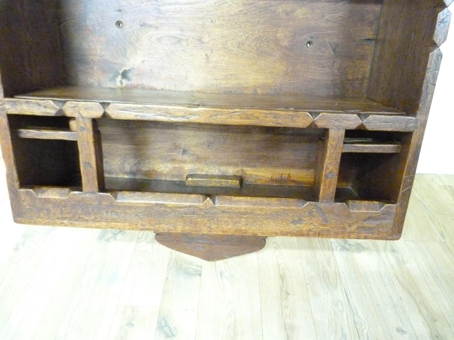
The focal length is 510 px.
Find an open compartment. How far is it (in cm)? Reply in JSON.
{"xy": [209, 157], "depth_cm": 121.5}
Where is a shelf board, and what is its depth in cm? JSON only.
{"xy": [211, 108], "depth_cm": 96.9}
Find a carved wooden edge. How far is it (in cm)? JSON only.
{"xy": [211, 114], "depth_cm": 97.2}
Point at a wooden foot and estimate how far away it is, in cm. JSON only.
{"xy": [211, 244], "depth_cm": 114.6}
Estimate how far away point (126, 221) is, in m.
1.06
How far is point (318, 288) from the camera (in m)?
1.09
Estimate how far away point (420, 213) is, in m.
1.38
